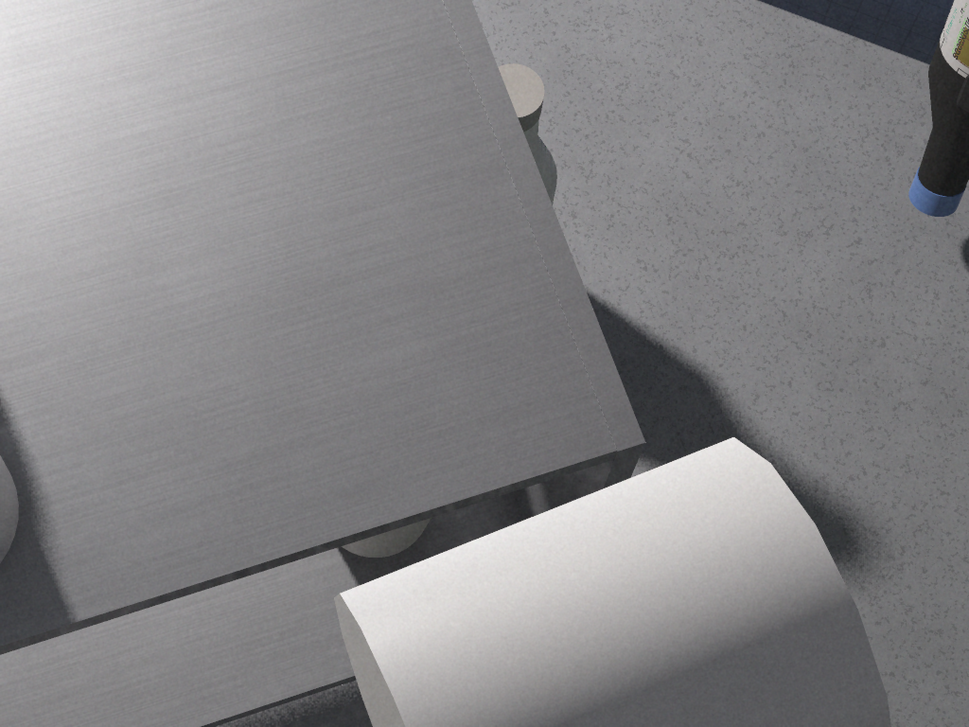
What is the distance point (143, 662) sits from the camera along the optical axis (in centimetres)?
84.9

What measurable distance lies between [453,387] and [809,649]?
264 mm

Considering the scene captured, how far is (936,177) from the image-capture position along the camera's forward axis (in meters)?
1.136

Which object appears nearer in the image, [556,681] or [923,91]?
[556,681]

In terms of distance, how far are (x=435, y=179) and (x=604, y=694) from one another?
0.315 m

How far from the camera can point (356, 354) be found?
2.188 feet

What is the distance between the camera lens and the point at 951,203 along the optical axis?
1150mm

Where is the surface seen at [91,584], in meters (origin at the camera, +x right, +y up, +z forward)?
(-0.127, -0.071, 0.633)

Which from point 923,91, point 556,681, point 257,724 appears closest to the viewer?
point 556,681

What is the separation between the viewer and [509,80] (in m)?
0.964

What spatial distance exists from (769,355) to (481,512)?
343 mm

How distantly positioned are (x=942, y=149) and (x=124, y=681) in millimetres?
562

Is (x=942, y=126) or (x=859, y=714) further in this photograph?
(x=942, y=126)

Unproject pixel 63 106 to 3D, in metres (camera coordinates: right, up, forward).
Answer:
(-0.149, 0.091, 0.694)

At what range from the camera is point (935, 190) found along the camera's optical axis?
114.3 cm

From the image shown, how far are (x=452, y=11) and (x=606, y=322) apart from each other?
0.475 metres

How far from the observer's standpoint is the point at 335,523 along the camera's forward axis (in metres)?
0.645

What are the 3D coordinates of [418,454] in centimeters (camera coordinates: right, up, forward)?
(-2.2, -3.1, 65.5)

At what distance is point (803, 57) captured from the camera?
1.245 m

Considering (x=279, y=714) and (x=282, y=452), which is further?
(x=279, y=714)

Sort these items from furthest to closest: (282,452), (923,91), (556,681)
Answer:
1. (923,91)
2. (282,452)
3. (556,681)

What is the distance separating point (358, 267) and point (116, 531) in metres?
0.123

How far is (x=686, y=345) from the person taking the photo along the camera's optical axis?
3.838 feet
